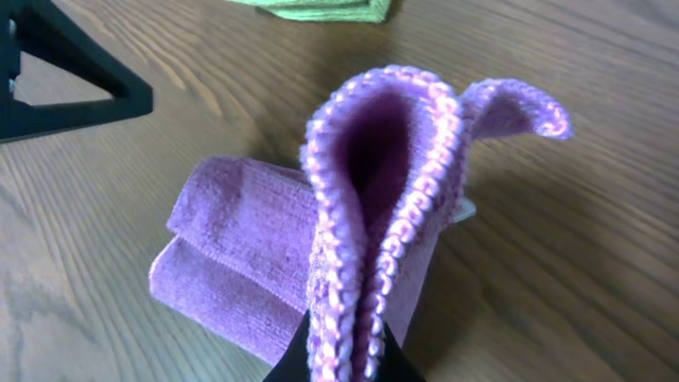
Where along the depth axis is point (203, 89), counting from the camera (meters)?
About 0.324 m.

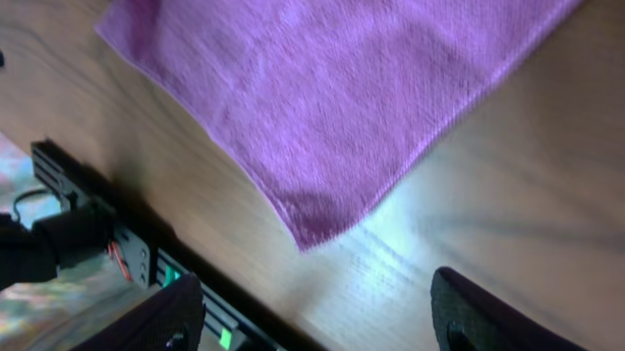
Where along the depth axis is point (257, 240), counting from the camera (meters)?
About 0.310 m.

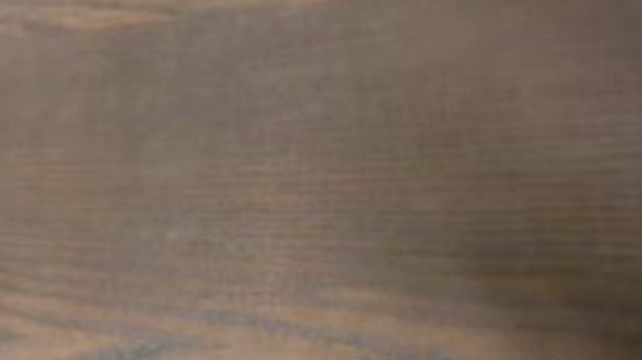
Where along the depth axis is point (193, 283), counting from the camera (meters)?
About 0.303 m.

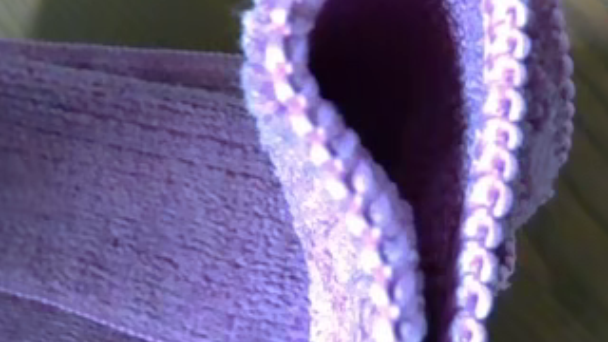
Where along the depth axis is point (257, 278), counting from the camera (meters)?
About 0.178 m.

